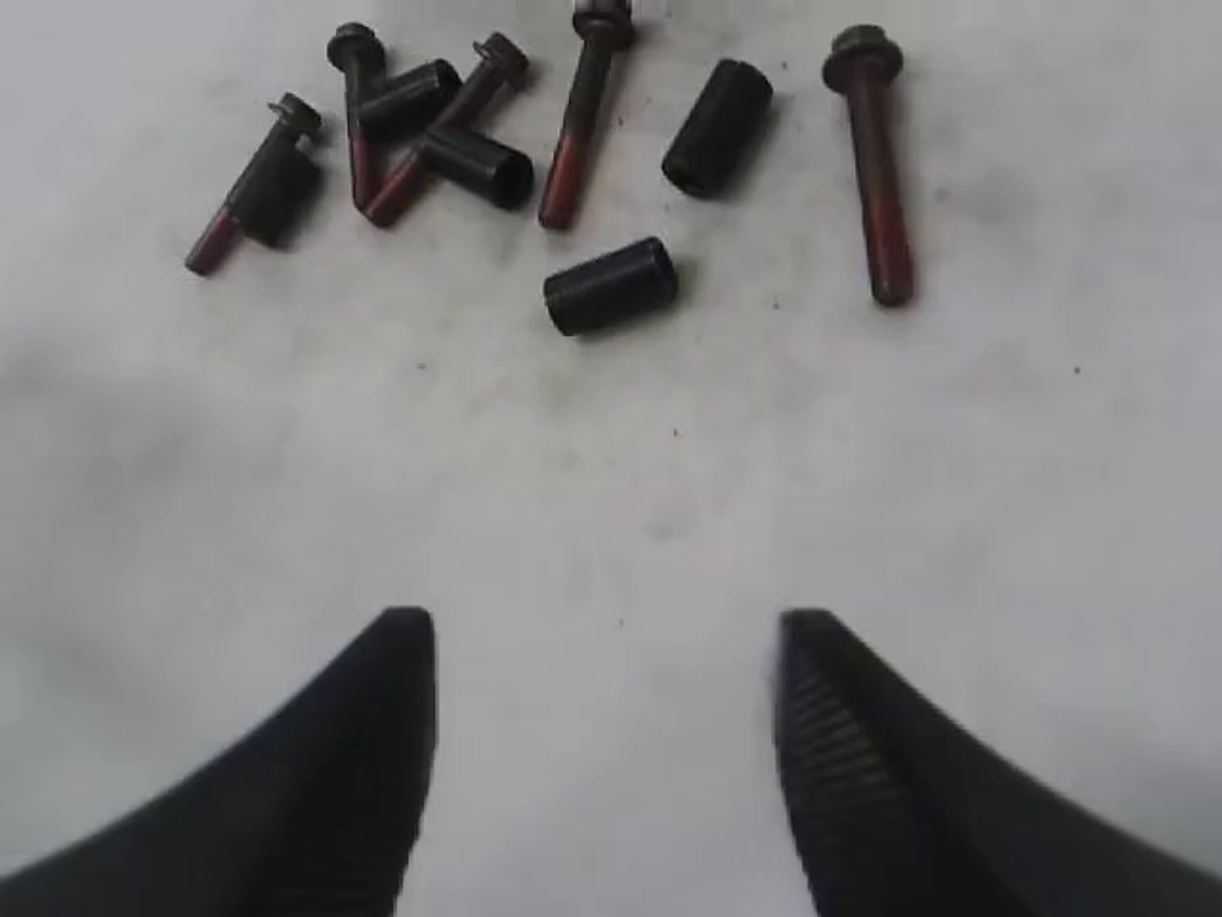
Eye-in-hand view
Query: Depth reading at the lone sleeve at x=611, y=285?
Result: 0.250 m
Query: Can I get the width of the lone sleeve at x=611, y=285?
Result: 0.019 m
Query: Can you estimate how long the lone sleeve at x=611, y=285 is?
Result: 0.036 m
